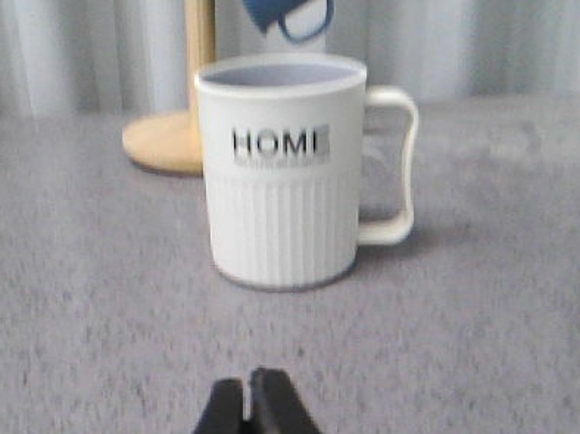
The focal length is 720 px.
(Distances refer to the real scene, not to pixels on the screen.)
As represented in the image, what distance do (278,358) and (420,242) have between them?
0.135 metres

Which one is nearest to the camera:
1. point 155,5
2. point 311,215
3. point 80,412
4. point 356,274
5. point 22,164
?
point 80,412

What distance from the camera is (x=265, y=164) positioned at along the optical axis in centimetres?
31.8

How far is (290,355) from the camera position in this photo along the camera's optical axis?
294 mm

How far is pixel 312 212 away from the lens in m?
0.331

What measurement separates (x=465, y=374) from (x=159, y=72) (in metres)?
0.501

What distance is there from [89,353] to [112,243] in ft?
0.384

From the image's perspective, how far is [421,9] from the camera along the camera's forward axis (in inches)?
27.26

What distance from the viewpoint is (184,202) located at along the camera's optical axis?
462 mm

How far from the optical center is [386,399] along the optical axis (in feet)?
0.871

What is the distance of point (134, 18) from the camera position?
68.5cm

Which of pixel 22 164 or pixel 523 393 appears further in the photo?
pixel 22 164

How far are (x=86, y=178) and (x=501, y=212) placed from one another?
0.925ft

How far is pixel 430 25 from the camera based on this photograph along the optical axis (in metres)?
0.698

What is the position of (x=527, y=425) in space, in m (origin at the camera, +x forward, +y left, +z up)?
(0.252, -0.081, -0.072)

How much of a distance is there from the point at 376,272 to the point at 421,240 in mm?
48

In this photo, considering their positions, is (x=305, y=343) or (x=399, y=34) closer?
(x=305, y=343)

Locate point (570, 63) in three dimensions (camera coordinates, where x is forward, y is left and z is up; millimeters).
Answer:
(723, -270, 148)

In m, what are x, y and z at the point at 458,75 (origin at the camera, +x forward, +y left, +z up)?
(0.717, -0.163, 0.137)

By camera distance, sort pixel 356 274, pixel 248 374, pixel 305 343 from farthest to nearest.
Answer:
pixel 356 274 > pixel 305 343 > pixel 248 374

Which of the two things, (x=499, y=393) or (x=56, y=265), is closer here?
(x=499, y=393)

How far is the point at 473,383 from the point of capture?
0.275m

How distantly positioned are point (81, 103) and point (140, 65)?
0.237 feet
